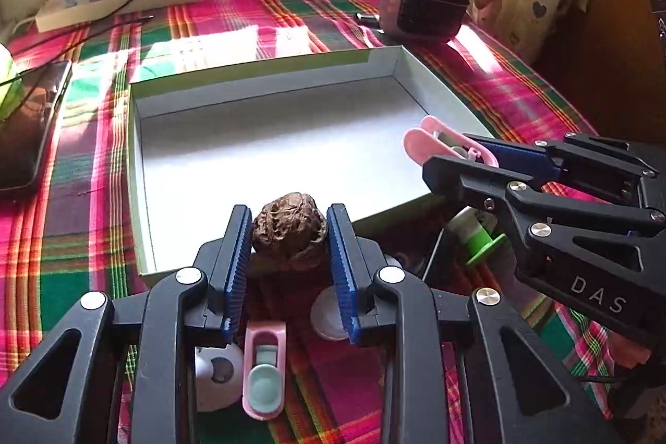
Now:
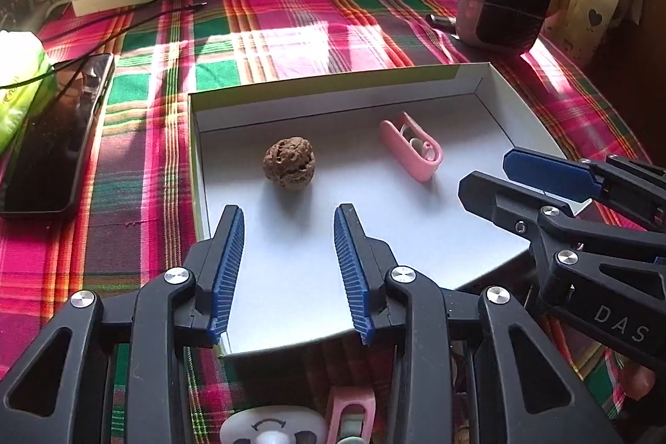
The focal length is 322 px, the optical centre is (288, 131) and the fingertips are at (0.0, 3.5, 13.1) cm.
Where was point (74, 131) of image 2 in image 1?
[37, 124]
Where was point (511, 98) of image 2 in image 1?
[424, 76]
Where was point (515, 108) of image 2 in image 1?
[429, 85]
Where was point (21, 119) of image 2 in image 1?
out of view
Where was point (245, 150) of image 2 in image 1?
[180, 129]
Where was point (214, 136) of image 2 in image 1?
[154, 120]
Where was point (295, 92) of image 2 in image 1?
[221, 78]
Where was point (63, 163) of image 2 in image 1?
[29, 148]
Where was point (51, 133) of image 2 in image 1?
[19, 126]
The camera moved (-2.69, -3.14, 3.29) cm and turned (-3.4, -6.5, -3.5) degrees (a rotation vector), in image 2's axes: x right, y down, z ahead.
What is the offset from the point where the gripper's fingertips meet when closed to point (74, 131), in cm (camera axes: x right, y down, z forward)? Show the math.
Match in image 1: (37, 124)
Lens distortion: too large to triangulate
Estimated depth ≈ 19.7 cm
Right of the camera ≈ -15.6 cm
Down from the camera ≈ -0.1 cm
Offset = (right, down, depth) - fingertips = (-15.6, -0.1, 19.7) - (0.0, 3.5, 13.1) = (-15.6, -3.6, 6.6) cm
Is that point where the fingertips would close? no
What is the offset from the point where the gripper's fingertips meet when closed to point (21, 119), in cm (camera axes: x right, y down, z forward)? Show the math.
Match in image 1: out of view, so can't triangulate
Estimated depth ≈ 20.1 cm
Right of the camera ≈ -22.4 cm
Down from the camera ≈ -1.1 cm
Offset = (right, down, depth) - fingertips = (-22.4, -1.1, 20.1) - (0.0, 3.5, 13.1) = (-22.4, -4.6, 7.0) cm
Is that point where the fingertips would close? no
